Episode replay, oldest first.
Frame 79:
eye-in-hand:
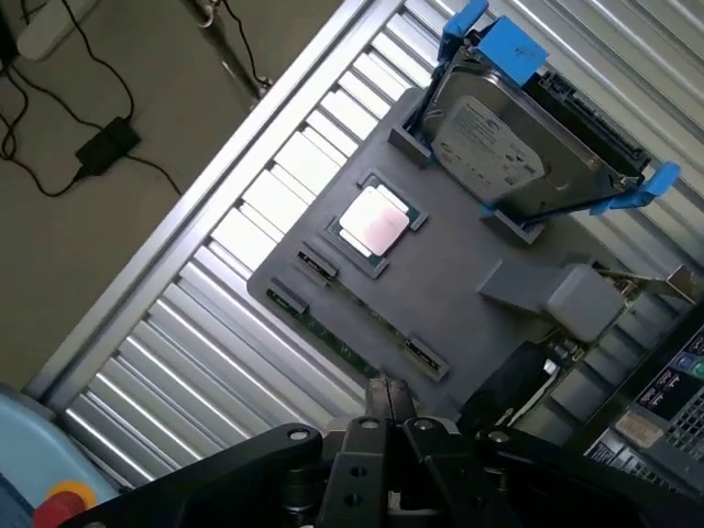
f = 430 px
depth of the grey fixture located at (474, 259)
It's about 336 mm away.
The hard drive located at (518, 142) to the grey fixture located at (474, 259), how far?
Close to 132 mm.
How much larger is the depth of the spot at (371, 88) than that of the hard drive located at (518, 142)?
The spot at (371, 88) is farther by 125 mm.
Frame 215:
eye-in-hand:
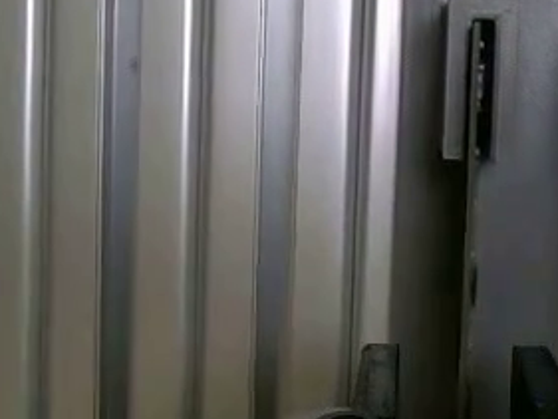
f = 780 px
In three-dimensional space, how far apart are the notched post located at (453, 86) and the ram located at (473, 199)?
Best guess: 25 mm.
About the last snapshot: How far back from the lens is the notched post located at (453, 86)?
It's 162 mm away.
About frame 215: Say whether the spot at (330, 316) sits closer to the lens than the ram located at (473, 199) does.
No
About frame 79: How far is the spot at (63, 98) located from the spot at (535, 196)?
Just about 1396 mm.
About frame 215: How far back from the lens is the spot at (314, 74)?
I'd estimate 195 mm.
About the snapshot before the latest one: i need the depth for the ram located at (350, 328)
The depth is 340 mm.
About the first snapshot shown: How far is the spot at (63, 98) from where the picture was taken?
I'd say 1208 mm.
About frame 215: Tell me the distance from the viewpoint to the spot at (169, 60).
Estimated at 200 mm.
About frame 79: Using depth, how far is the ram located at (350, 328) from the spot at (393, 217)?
92 mm or so.
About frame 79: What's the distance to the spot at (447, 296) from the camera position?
337 mm or so.
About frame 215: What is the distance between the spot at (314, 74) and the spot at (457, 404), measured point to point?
~87 mm
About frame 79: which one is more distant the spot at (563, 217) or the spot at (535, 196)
The more distant is the spot at (563, 217).
